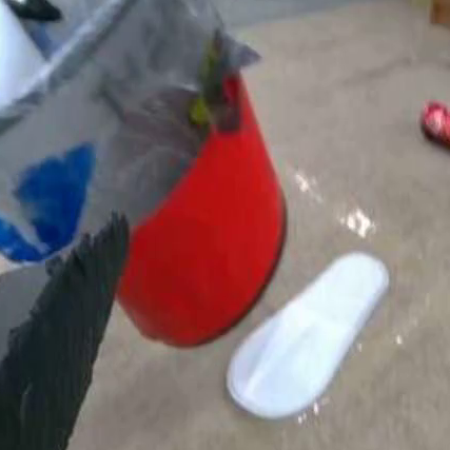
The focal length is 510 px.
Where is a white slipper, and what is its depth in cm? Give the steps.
Pixel: (286, 364)
Endpoints: (284, 308), (340, 363)
Apparent size = √((340 - 284)² + (363 - 308)²) = 78 px
Physical size ≈ 9.8 cm
Distance from the camera = focal length × physical size / apparent size = 510 × 9.8 / 78 = 64.1 cm
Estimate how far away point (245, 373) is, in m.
0.58
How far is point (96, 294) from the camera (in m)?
0.11
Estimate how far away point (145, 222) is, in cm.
36.7
